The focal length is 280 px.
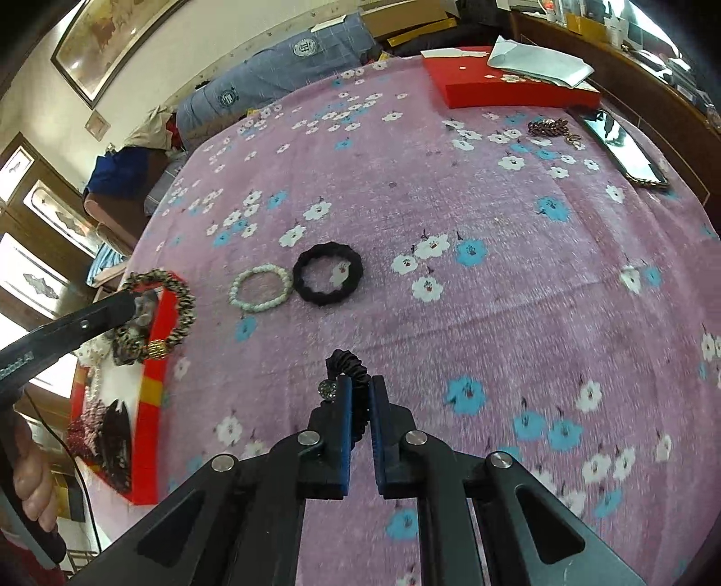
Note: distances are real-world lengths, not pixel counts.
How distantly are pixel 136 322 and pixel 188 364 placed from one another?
7.5 centimetres

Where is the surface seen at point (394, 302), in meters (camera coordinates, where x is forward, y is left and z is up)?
(0.185, -0.026, 0.006)

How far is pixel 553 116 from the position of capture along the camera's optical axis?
0.686 feet

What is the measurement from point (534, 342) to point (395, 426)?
0.111 m

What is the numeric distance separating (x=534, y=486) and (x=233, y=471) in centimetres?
8.2

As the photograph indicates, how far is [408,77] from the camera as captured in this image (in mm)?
348

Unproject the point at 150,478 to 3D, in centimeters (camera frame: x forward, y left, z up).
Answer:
(18.2, 20.7, -16.8)

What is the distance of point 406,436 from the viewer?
0.258 ft

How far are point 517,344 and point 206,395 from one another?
241 millimetres

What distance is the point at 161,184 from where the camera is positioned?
1.332 m

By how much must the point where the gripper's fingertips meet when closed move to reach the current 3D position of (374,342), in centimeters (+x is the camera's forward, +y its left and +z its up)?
(4.9, -1.1, 1.6)

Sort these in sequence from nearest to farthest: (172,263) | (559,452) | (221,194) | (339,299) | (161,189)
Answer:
1. (559,452)
2. (339,299)
3. (172,263)
4. (221,194)
5. (161,189)

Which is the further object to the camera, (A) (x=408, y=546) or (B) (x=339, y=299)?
(B) (x=339, y=299)

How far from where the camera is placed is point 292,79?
3.559ft

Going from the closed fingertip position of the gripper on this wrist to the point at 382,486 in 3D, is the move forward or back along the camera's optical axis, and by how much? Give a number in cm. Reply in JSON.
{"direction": "back", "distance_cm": 6.3}

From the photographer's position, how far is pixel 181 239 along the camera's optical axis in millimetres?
344

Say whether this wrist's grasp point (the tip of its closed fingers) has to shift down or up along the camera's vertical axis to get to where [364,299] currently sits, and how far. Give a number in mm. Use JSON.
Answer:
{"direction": "up", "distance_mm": 45}

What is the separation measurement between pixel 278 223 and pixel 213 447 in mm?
221

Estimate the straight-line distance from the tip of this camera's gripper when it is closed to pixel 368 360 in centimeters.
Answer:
4.6

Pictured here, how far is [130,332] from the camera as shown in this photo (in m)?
0.215

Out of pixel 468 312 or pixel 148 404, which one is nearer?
pixel 468 312

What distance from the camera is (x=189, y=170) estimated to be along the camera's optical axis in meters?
0.486

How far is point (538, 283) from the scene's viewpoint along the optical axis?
15.4 centimetres

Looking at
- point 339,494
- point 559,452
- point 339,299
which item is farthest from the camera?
point 339,299

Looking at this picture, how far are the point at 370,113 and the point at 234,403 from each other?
0.387m

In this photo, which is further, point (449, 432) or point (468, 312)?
point (468, 312)

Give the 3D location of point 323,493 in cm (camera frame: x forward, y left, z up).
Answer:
(6.5, 0.9, -5.2)
